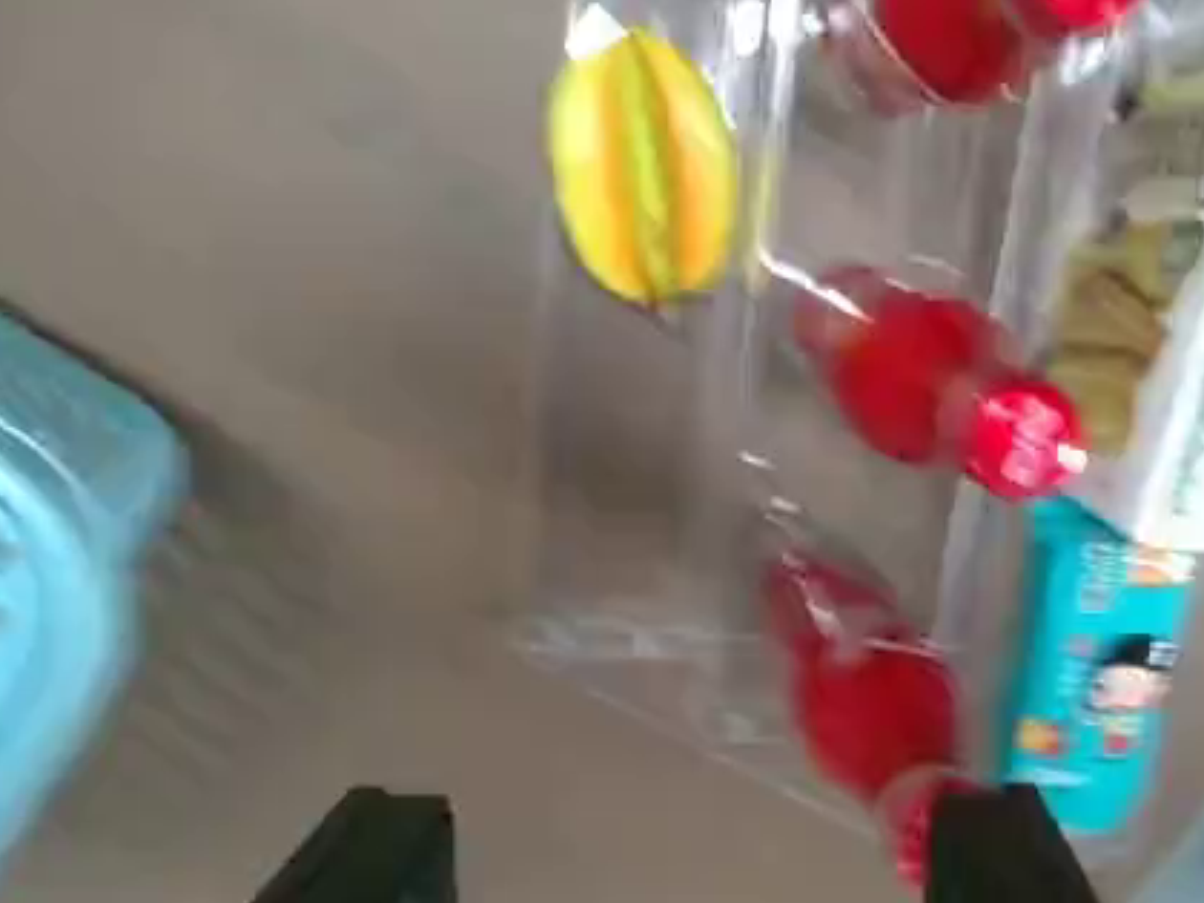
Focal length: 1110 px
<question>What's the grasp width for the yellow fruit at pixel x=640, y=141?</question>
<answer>Around 7.0 cm across.</answer>
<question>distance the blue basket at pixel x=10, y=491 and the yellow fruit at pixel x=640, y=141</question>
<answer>approx 23.0 cm</answer>
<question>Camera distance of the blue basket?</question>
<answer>29.4 cm.</answer>
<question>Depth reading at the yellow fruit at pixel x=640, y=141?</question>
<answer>Estimated at 40.7 cm.</answer>
